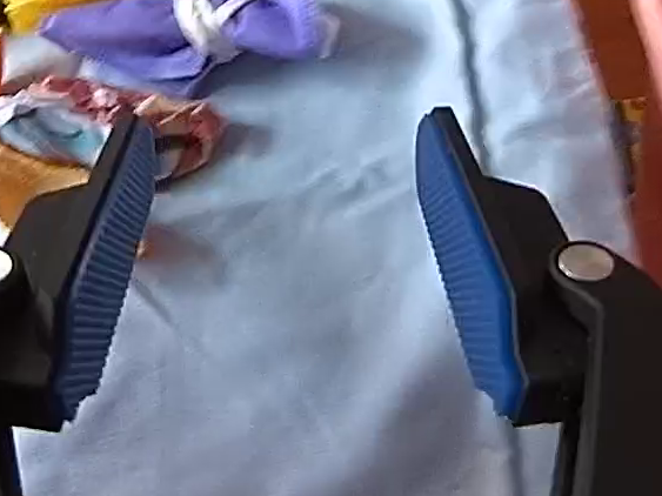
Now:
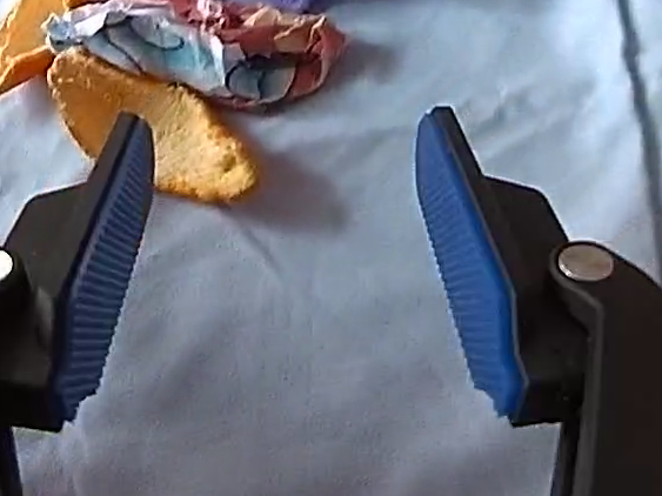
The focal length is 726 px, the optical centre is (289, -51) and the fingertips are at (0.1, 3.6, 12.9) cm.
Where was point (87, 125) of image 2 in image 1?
[6, 203]
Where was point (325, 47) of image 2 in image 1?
[204, 130]
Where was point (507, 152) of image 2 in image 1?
[365, 217]
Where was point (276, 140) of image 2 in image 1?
[164, 214]
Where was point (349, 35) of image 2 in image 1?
[227, 117]
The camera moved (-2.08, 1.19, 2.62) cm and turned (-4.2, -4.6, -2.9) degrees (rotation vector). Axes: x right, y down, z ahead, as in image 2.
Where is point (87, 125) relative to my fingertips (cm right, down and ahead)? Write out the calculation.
In image 1: (6, 203)
Lens distortion: too large to triangulate
Estimated depth ≈ 19.9 cm
Right of the camera ≈ -5.8 cm
Down from the camera ≈ 5.1 cm
Offset = (right, down, depth) - fingertips = (-5.8, 5.1, 19.9) - (0.1, 3.6, 12.9) = (-5.9, 1.5, 7.0) cm
Would the fingertips close on that exact spot? no
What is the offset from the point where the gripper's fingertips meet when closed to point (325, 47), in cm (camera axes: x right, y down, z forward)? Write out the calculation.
In image 1: (204, 130)
Lens distortion: small
Without the rotation = (204, 130) rotated by (4.2, 4.6, 2.9) degrees = (256, 70)
Parallax in x = 256 - 325 = -69 px
Pixels from centre = 256 - 289 = -33 px
Depth = (focal length × move right - pixels from centre × move ahead) / parallax = (726 × (-2.08) - (-33) × 2.62) / (-69) = (-1510.08 - (-86.46)) / (-69) = -1423.62 / (-69) = 20.6 cm
Right of the camera = (x - centre x) × depth / focal length = (325 - 289) × 20.6 / 726 = 1.0 cm
Down from the camera = (y - centre y) × depth / focal length = (47 - (-51)) × 20.6 / 726 = 2.8 cm
Offset = (right, down, depth) - fingertips = (1.0, 2.8, 20.6) - (0.1, 3.6, 12.9) = (0.9, -0.8, 7.7) cm
Would the fingertips close on that exact spot? no
